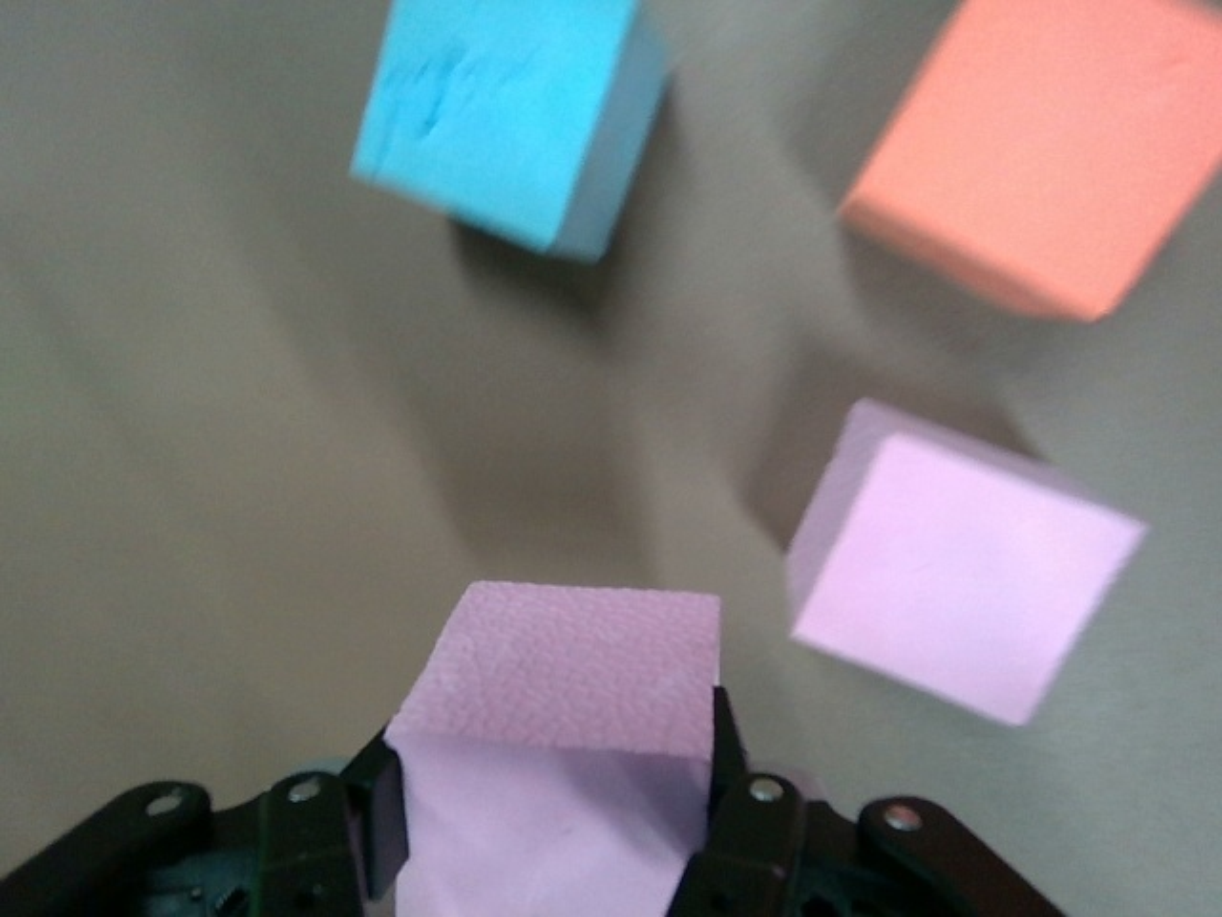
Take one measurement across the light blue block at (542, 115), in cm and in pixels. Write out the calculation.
Real size ≈ 7.9 cm
Edges: (377, 73), (645, 141)
Apparent size = √((645 − 377)² + (141 − 73)²) = 276 px
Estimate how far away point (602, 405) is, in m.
0.252
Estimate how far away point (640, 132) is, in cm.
22.2
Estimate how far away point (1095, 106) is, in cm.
15.5
